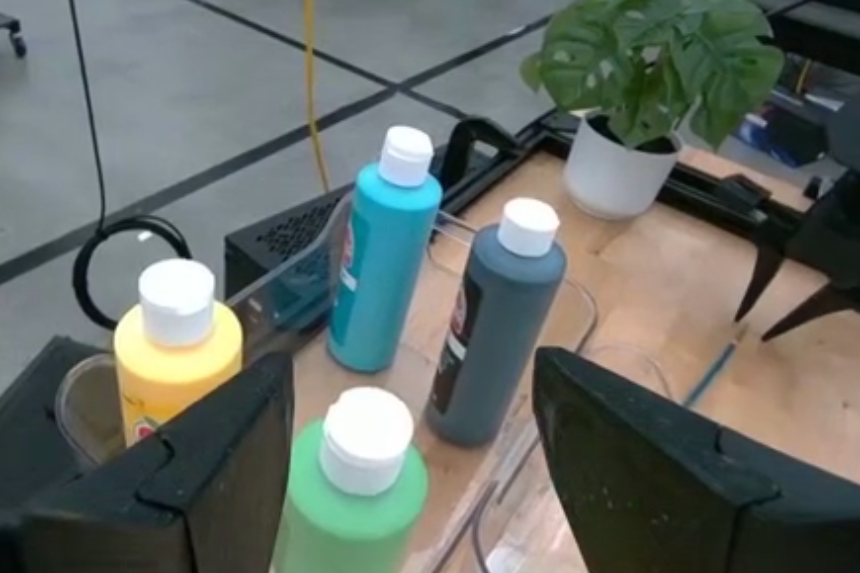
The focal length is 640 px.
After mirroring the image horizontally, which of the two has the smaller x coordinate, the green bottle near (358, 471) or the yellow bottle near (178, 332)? the green bottle
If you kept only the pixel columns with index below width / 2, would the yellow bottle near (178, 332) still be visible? yes
